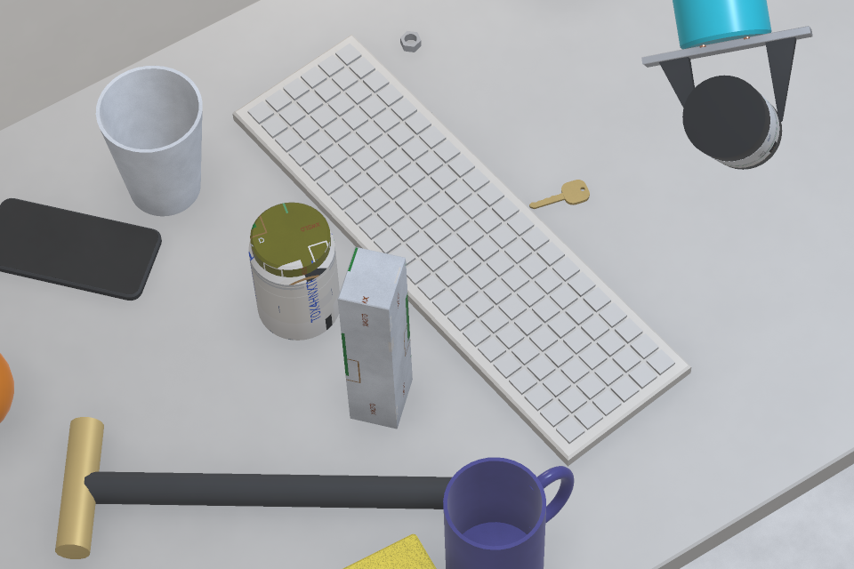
Q1. Let me know whether the jar near (294, 271) is farther from the camera than 10 feet.
A1. no

Q2. How far apart are the box near (375, 336) and the surface at (123, 5) in real space, point to point? (in feet) Roughly is fine.
A2. 3 feet

Q3. What's the z-distance of the keyboard near (464, 249) from the camera? (in feet) Roughly is fine.
A3. 7 feet

Q4. what is the distance from camera to the surface at (123, 5) minus the distance to the surface at (182, 212)
(in feet) Roughly is fine.
A4. 2 feet

Q5. Could you check if the box near (375, 336) is closer to the camera than 8.7 feet?
A5. yes

Q6. What depth would a depth sensor at the camera report for the hammer near (213, 489)? (in feet) Roughly is fine.
A6. 6 feet

Q7. How far into the scene is the surface at (795, 383), counting from the camera? (in feet) Roughly is fine.
A7. 6 feet

Q8. What's the camera's distance to the surface at (475, 567)? (in feet) Roughly is fine.
A8. 6 feet

